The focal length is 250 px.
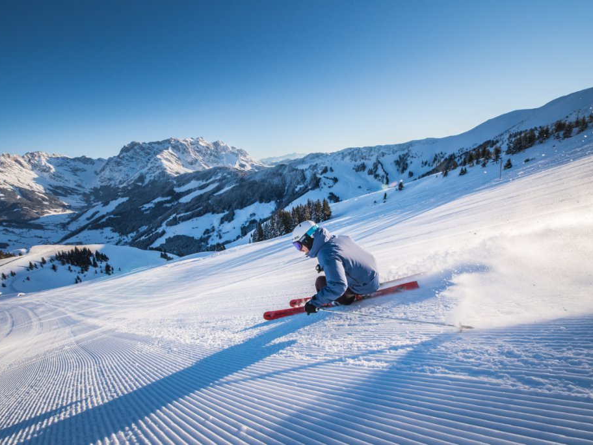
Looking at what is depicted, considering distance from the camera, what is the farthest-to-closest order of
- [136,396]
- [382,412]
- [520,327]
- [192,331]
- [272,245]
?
[272,245]
[192,331]
[136,396]
[520,327]
[382,412]

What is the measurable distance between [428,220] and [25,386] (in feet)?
56.4

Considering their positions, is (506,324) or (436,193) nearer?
(506,324)

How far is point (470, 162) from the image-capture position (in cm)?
4824

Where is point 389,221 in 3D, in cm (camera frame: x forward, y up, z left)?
(2005, 3, -749)

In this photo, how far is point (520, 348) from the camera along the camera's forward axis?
102 inches

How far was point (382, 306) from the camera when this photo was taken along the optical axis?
457 cm

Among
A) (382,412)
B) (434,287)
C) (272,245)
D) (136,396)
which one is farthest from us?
(272,245)

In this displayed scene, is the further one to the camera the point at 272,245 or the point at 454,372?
the point at 272,245

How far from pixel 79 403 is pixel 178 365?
1.48 meters

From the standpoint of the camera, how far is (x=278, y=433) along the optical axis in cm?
236

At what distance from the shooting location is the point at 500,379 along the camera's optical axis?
7.46ft

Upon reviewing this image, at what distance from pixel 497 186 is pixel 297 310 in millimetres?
21853

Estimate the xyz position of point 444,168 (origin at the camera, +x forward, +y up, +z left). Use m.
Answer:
(77.85, 16.62, -46.27)

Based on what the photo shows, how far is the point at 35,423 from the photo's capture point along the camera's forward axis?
358 cm

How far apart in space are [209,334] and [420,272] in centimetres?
516

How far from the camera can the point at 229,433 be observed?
2.54m

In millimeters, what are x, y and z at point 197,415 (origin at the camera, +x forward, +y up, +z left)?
(2925, -2324, 1195)

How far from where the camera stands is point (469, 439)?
1.80 meters

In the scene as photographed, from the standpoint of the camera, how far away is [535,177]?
17691mm

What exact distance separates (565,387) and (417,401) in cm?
112

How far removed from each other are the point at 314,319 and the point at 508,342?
2.98 metres
